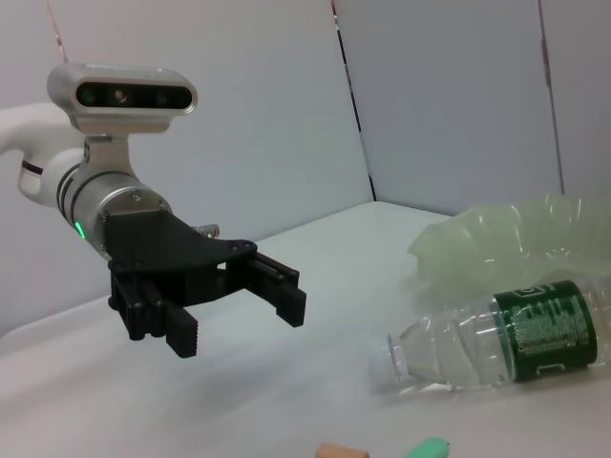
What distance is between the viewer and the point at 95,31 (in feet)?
2.587

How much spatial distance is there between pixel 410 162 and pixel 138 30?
433 mm

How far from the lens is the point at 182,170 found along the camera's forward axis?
874 mm

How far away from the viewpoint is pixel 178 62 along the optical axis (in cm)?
83.9

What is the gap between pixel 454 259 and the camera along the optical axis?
23.48 inches

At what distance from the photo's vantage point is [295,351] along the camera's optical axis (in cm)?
53.5

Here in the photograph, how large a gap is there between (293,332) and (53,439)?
0.229 meters

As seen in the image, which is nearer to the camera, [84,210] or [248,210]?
[84,210]

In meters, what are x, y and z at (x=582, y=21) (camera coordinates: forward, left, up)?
(0.534, -0.248, 0.192)

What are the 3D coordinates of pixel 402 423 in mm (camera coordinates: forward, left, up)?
(398, -62, -132)

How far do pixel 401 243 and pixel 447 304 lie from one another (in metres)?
0.215

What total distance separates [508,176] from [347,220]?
0.293m

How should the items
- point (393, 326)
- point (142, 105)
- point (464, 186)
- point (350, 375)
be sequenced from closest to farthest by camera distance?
point (142, 105)
point (350, 375)
point (393, 326)
point (464, 186)

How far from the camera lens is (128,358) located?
61.4cm

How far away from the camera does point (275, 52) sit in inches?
35.18

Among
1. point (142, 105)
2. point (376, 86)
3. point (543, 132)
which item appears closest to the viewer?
point (142, 105)

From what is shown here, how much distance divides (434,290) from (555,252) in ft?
0.423

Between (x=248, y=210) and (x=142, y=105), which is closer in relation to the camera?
(x=142, y=105)

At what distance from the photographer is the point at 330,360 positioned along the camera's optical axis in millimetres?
506

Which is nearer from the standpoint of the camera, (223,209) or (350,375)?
(350,375)

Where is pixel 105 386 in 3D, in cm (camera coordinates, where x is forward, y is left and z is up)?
(56.0, 19.8, -15.1)

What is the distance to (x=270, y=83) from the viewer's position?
0.900 m

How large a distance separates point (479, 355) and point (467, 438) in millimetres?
62
